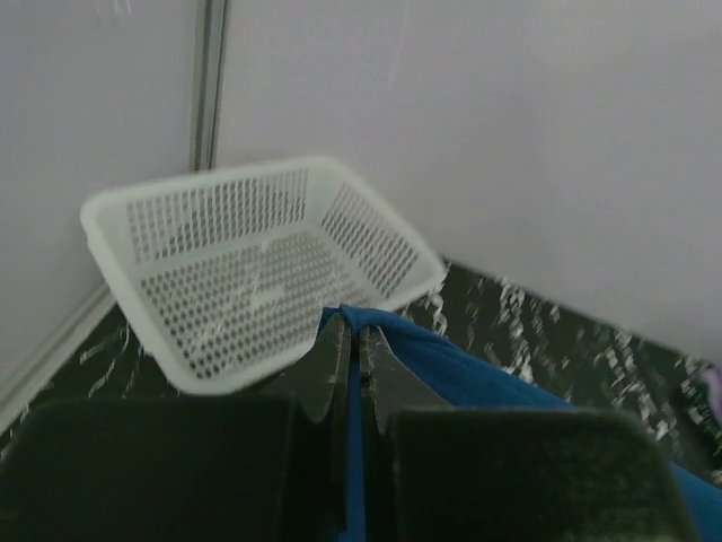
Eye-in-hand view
Measured in 3D, the distance from the spot at (380,122) to the spot at (332,229) is 17cm.
A straight line from the spot at (440,23) to the spot at (174,234) would be 41cm long.
The spot at (274,260) and the spot at (78,158) are 28cm apart.
The z-distance from the camera to the spot at (380,122) is 61cm.
From where the picture was taken, the spot at (78,158) is about 41cm away.
From where the picture was taken, the spot at (440,23) is about 51cm away.
